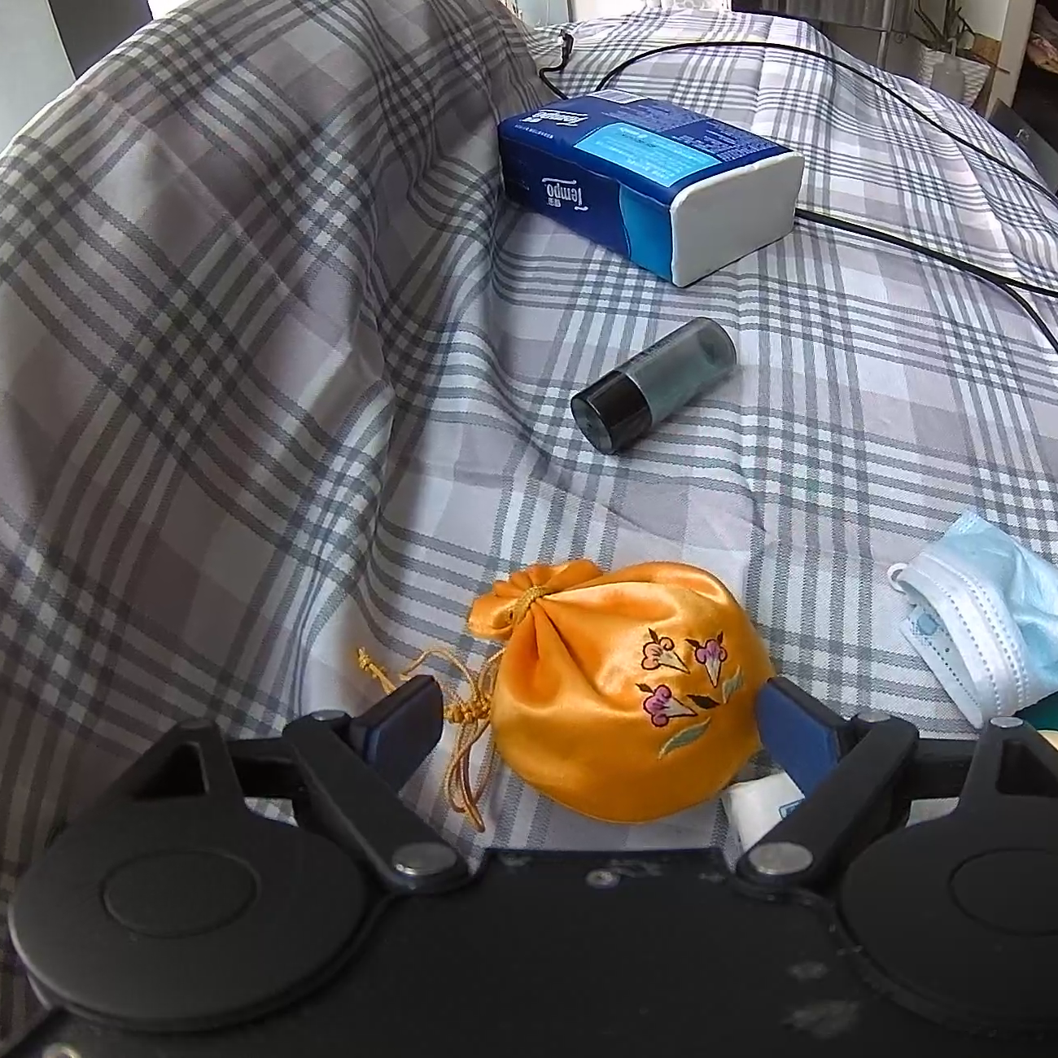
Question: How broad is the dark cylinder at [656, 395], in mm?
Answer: 28 mm

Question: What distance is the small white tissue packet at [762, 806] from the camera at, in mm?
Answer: 143 mm

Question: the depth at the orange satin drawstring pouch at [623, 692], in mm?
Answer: 141 mm

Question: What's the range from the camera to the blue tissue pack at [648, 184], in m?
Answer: 0.250 m

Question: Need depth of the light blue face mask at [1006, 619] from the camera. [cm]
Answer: 13.7 cm

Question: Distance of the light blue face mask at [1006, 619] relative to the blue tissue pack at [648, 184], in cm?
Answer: 23.5 cm

